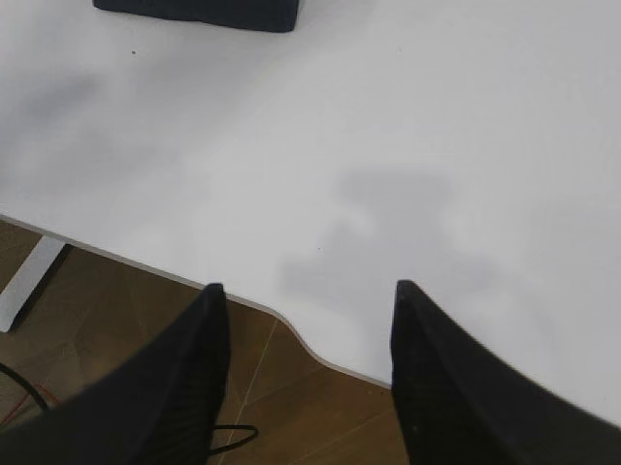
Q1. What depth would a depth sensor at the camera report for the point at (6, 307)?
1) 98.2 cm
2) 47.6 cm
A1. 1)

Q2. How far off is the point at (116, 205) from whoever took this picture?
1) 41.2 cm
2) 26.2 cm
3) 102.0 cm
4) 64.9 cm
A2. 1)

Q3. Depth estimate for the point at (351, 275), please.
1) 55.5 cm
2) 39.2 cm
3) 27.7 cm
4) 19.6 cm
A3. 2)

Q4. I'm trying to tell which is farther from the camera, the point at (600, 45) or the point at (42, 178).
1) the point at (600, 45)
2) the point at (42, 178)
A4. 1)

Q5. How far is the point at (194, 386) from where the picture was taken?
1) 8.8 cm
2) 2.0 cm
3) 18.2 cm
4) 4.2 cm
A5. 1)

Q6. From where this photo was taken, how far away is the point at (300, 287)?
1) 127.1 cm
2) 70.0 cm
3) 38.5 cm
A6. 3)

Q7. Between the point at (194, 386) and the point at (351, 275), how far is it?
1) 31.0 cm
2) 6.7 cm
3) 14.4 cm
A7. 1)

